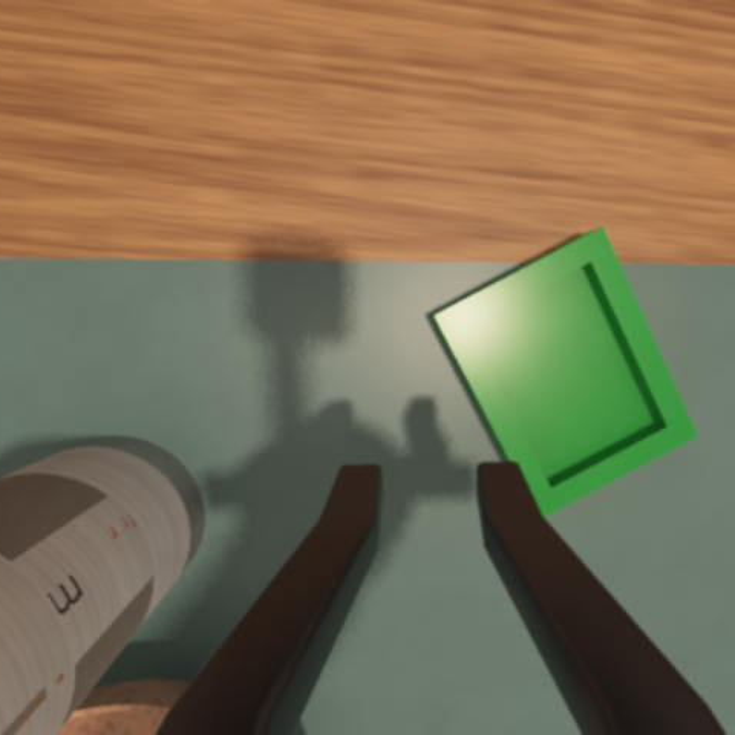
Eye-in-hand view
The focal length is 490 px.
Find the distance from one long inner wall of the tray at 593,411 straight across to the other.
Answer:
5 cm.
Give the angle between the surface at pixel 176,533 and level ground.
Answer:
90 deg.
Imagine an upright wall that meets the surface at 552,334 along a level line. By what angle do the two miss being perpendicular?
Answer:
0 deg.
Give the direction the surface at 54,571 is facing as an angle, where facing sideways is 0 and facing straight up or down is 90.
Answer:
0 deg.
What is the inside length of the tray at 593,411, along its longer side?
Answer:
7 cm.
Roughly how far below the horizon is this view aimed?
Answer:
82 deg.
